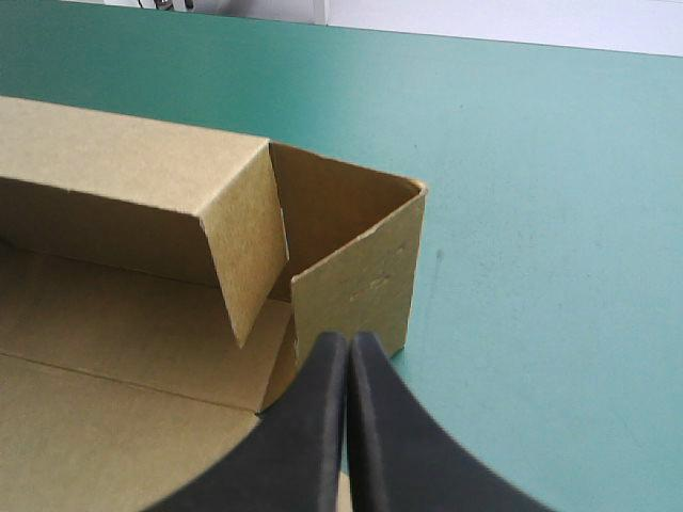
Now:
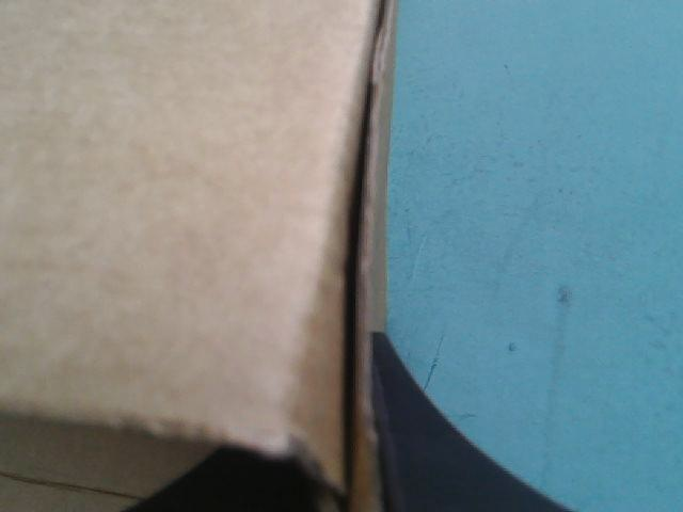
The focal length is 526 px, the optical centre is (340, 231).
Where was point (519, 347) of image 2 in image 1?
[415, 277]
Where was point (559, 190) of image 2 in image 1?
[440, 206]
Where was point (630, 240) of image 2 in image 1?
[474, 229]
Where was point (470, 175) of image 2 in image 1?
hidden
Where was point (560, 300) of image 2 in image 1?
[437, 256]
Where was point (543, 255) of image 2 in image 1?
[430, 236]
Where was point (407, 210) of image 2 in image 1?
hidden
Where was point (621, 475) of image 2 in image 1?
[462, 331]
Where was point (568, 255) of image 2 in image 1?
[443, 236]
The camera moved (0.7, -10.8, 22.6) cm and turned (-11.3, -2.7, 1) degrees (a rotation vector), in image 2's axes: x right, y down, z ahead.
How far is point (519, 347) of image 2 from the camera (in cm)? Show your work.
Match in image 1: (415, 277)
Lens distortion: small
With the camera's turn undone = (415, 277) rotated by (11.3, 2.7, -1) degrees = (441, 171)
Disparity in y = 171 - 347 = -176 px
Pixels from centre = 171 - 231 = -60 px
Depth = (focal length · move down - pixels from centre · move ahead) / disparity = (526 · (-10.8) - (-60) · 22.6) / (-176) = (-5680.8 - (-1356)) / (-176) = -4324.8 / (-176) = 24.6 cm
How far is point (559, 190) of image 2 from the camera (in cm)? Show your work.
Match in image 1: (440, 206)
Lens distortion: small
With the camera's turn undone = (440, 206) rotated by (11.3, 2.7, -1) degrees = (468, 97)
Disparity in y = 97 - 190 = -93 px
Pixels from centre = 97 - 231 = -134 px
Depth = (focal length · move down - pixels from centre · move ahead) / disparity = (526 · (-10.8) - (-134) · 22.6) / (-93) = (-5680.8 - (-3028.4)) / (-93) = -2652.4 / (-93) = 28.5 cm
